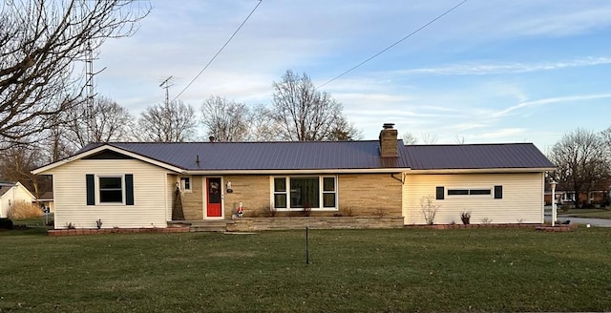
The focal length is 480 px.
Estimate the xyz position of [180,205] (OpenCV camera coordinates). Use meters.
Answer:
(-5.11, 2.02, 19.59)

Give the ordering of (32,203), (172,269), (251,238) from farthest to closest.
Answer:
(32,203) → (251,238) → (172,269)

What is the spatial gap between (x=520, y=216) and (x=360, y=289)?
15282 mm

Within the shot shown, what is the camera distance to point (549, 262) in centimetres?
922

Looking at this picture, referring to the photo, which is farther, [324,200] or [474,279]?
[324,200]

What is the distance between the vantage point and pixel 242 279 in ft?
26.5

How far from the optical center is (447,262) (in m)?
9.41

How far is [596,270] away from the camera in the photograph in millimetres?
8344

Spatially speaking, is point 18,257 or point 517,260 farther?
point 18,257

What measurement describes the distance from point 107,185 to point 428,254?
13417mm

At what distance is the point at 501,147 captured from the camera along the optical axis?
22.0m

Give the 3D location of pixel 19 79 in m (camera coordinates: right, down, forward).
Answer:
(-3.22, -0.87, 5.38)

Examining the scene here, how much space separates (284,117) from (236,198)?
1152 inches

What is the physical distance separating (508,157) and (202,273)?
1606 cm

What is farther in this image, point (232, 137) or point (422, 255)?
point (232, 137)

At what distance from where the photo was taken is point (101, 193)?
18.9 meters

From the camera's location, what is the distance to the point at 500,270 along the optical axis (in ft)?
27.8

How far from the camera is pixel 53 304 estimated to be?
21.5 ft

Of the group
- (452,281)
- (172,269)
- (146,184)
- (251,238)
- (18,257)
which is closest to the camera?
(452,281)

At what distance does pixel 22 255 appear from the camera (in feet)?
39.6

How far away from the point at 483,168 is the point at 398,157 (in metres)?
3.49

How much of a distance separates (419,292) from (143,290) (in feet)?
13.7

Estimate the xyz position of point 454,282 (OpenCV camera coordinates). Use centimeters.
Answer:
(235, 199, 751)
